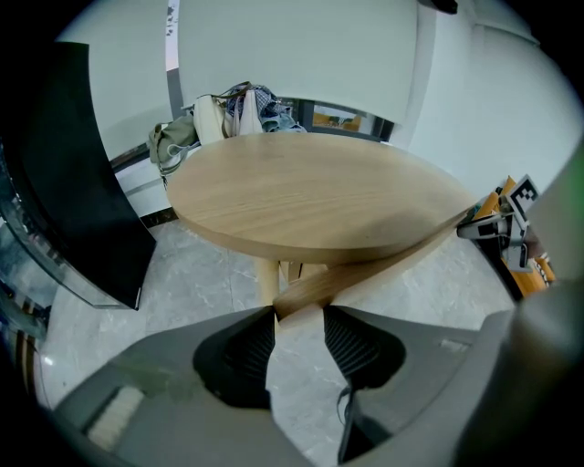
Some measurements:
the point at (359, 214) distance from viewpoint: 87 mm
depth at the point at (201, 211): 82 mm
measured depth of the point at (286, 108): 688 mm
